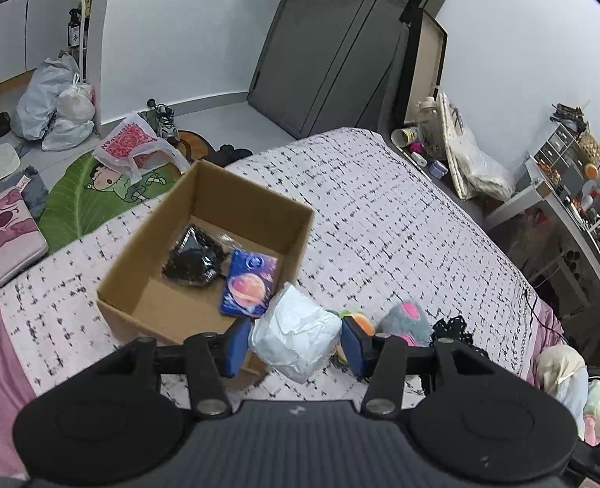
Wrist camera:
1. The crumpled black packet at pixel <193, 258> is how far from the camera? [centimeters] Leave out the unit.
30
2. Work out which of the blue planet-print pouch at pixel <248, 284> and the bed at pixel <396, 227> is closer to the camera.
blue planet-print pouch
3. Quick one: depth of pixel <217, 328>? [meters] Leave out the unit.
0.29
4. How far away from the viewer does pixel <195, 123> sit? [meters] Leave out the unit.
1.27
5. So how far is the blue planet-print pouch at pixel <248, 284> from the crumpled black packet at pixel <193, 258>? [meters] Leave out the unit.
0.07
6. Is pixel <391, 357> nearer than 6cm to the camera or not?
no
